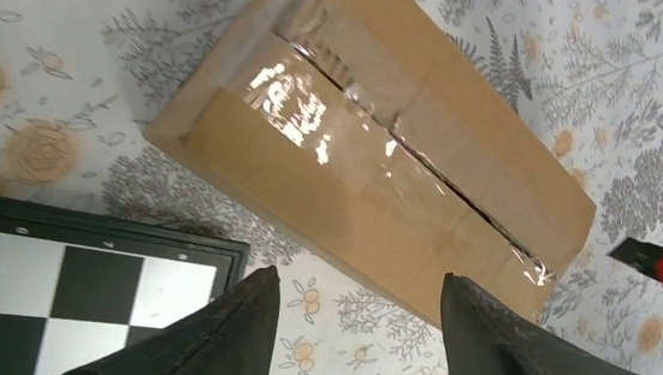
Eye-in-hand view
est. distance pixel 385,16 to the box at 372,156 - 2.0 inches
larger camera distance the box at 372,156 or pixel 591,215 - pixel 591,215
pixel 323,93 camera depth - 7.0 inches
closest between pixel 116,168 and pixel 385,16 - pixel 385,16
viewer distance to pixel 463,67 - 8.1 inches
Euclidean distance pixel 463,67 to pixel 342,85 - 2.2 inches
distance from pixel 116,168 to pixel 591,215 - 9.4 inches
real distance pixel 89,91 to pixel 323,93 - 5.6 inches
